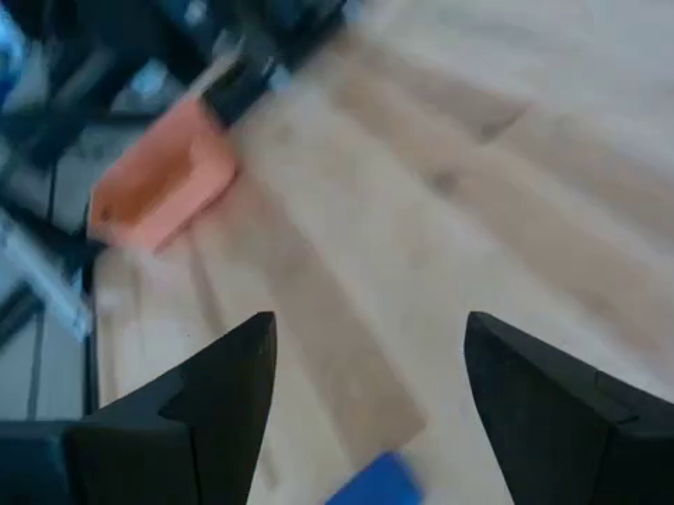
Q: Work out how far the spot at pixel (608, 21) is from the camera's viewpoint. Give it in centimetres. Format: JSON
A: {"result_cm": 29.2}
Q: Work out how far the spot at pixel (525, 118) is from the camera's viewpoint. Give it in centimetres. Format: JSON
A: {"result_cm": 29.1}
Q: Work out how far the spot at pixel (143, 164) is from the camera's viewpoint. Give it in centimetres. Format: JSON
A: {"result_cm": 49.6}
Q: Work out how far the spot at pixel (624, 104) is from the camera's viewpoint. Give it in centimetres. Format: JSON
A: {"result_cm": 25.6}
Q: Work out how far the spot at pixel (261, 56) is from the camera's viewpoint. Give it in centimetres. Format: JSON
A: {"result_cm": 49.6}
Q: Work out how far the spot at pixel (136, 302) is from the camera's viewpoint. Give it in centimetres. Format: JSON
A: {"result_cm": 45.2}
